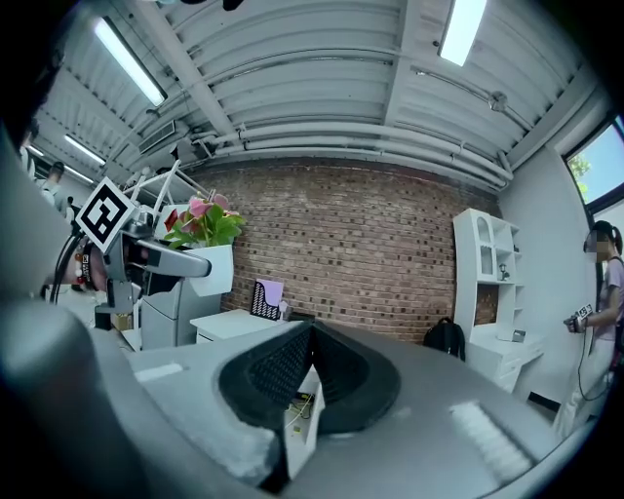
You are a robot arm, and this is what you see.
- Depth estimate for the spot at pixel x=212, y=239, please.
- approximately 19.5cm
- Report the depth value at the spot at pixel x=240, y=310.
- approximately 125.2cm
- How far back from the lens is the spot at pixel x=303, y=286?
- approximately 128.7cm
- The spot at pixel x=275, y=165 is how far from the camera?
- approximately 163.9cm
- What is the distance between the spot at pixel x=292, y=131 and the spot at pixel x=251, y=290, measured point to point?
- approximately 164.3cm
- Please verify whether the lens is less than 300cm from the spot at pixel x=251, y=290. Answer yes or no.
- yes
